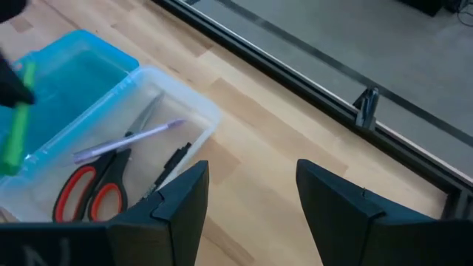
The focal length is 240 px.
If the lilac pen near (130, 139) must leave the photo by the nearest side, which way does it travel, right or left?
left
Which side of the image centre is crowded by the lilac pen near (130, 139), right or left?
left
